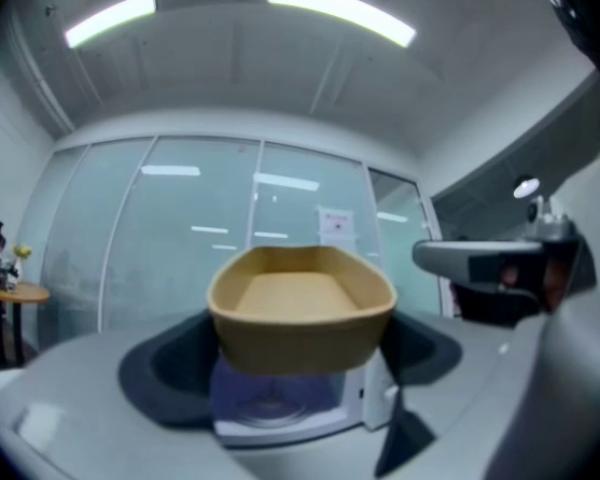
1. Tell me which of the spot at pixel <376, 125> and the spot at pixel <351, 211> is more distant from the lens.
spot at pixel <376, 125>
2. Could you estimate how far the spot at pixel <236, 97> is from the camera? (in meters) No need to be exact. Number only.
1.4
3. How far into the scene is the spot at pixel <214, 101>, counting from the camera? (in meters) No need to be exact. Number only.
1.4
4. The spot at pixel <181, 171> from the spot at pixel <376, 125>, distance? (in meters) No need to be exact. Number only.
2.5
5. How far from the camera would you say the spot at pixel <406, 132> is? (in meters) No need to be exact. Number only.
2.1
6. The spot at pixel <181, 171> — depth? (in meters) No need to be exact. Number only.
1.1
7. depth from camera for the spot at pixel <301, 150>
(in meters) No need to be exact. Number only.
1.4
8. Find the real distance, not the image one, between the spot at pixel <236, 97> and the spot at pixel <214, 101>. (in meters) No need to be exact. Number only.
0.3
